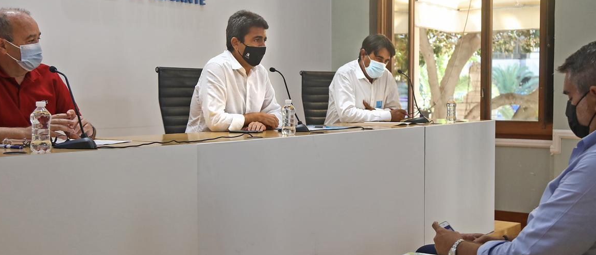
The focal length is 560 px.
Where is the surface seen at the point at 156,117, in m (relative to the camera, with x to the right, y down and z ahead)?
(-0.93, -0.07, 3.70)

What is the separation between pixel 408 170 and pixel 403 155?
71 millimetres

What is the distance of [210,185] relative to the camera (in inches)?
62.3

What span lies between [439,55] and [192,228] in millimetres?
3506

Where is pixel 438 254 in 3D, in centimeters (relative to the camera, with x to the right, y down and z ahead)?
(39, 35, 156)

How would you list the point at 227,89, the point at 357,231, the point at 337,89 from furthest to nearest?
1. the point at 337,89
2. the point at 227,89
3. the point at 357,231

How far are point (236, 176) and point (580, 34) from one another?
3.10m

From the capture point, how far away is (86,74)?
10.7ft

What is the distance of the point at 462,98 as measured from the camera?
451 centimetres

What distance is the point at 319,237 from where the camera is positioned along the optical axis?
75.6 inches

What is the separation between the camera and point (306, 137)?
6.18 ft

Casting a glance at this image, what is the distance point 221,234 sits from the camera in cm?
161

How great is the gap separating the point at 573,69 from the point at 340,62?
365cm

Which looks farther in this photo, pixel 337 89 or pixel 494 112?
pixel 494 112

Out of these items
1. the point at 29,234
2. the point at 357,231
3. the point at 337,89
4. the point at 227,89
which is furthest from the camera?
the point at 337,89

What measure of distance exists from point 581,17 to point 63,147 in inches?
140

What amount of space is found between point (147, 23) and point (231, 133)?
5.67 ft

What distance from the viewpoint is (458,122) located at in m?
2.95

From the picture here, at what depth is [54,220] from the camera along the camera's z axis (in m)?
1.23

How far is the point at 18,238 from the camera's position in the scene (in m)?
1.18

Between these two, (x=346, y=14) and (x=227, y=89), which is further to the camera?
(x=346, y=14)

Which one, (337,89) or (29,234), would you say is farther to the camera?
(337,89)

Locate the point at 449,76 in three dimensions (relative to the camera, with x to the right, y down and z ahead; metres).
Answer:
(1.23, -0.41, 4.58)
